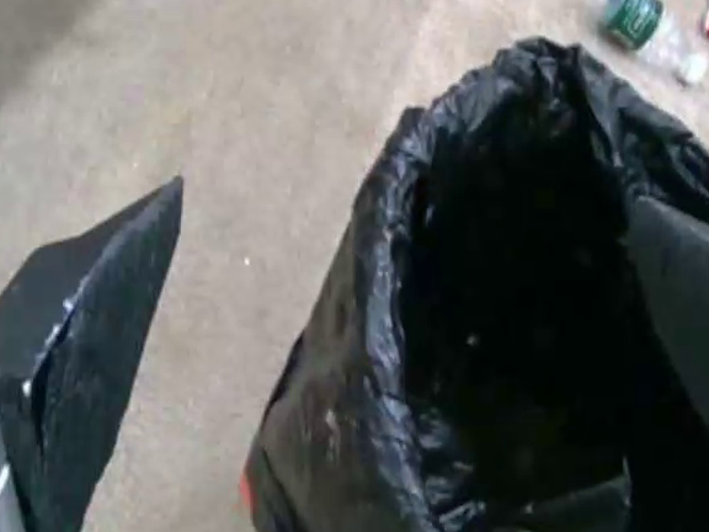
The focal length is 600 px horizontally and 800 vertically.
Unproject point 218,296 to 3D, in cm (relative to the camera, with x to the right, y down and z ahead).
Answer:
(-11.5, 1.9, 51.1)

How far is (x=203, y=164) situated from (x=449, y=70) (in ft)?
1.006

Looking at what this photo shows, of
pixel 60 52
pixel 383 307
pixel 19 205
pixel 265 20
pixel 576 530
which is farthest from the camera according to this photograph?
pixel 265 20

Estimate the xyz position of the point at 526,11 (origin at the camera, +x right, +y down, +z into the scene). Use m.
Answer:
(0.230, -0.255, 0.787)

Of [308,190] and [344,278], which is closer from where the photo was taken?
[344,278]

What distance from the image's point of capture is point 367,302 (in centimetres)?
23.2

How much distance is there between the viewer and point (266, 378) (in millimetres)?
494

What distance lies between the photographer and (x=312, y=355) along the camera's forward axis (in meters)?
0.274

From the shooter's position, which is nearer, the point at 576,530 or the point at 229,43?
the point at 576,530

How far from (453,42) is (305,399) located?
538mm

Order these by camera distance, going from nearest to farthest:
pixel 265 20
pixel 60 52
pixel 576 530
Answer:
pixel 576 530
pixel 60 52
pixel 265 20

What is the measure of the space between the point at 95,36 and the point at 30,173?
5.30 inches

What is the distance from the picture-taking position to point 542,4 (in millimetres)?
804

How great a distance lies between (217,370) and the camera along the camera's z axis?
48.6 centimetres

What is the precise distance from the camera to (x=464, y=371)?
0.467 m

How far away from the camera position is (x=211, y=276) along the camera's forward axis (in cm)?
51.6

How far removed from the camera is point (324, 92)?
631 millimetres

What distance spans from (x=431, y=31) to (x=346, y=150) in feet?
0.640

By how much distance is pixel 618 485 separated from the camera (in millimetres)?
413

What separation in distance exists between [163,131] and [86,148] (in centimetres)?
6.8

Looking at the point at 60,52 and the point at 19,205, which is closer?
the point at 19,205

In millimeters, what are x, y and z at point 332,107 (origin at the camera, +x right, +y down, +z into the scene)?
(-22, -125, 627)

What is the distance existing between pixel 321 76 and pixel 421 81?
4.65 inches
